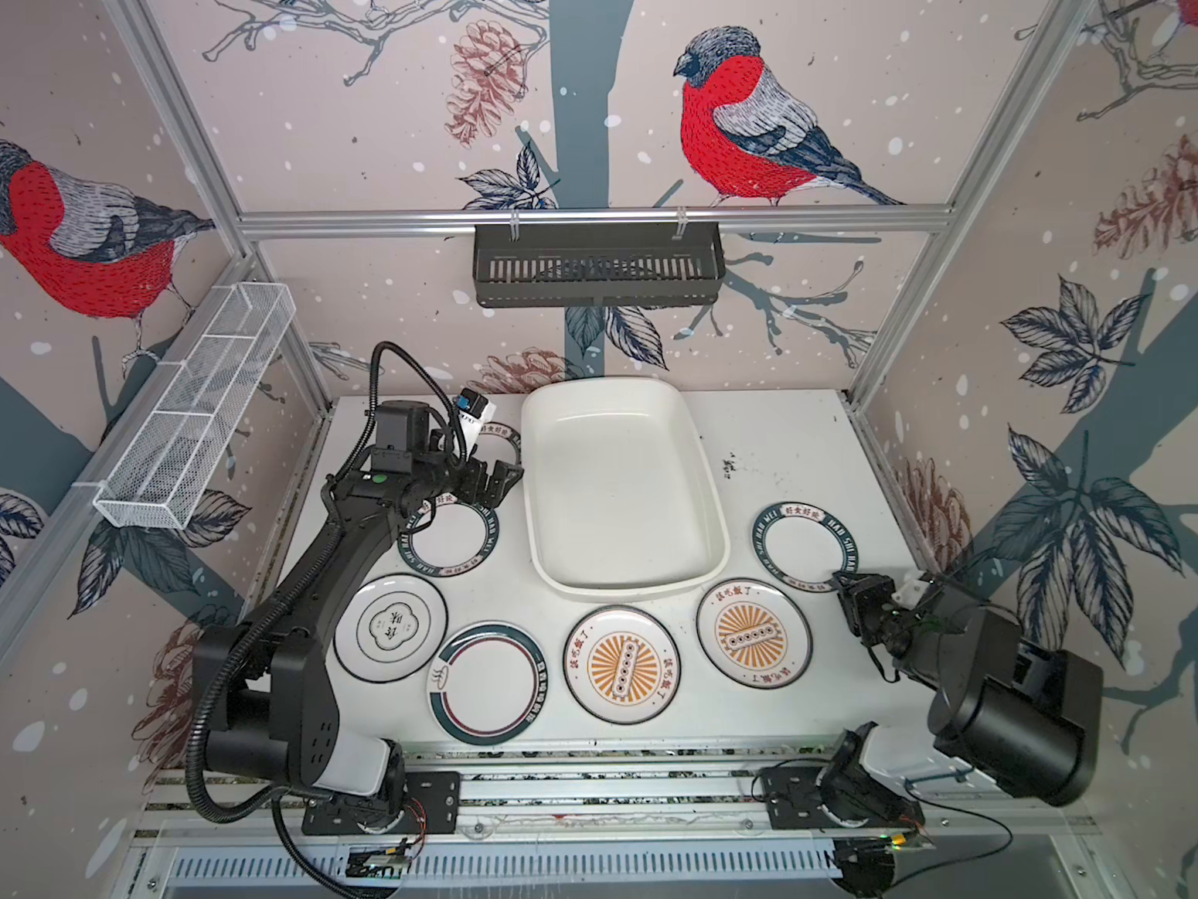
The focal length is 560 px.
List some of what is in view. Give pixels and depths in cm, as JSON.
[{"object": "green ring plate", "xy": [804, 546], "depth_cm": 99.3}, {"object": "white plastic bin", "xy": [622, 498], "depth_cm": 105.9}, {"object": "horizontal aluminium frame bar", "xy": [899, 218], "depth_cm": 94.9}, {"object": "white plate black cloud emblem", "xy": [389, 628], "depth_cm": 90.5}, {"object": "black wire shelf basket", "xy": [517, 265], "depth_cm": 95.6}]
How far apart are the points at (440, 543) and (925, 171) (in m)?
1.013
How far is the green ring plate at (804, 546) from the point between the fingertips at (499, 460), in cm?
56.3
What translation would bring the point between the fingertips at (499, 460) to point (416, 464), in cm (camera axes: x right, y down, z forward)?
-8.7, 0.1, -15.2
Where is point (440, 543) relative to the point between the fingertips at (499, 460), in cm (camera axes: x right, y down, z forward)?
-12.0, 15.2, 14.5
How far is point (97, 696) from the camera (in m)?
0.669
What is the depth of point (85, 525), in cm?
61.8
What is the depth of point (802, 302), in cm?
110.3
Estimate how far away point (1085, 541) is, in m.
0.711
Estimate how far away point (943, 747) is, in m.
0.481
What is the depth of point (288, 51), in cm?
78.3
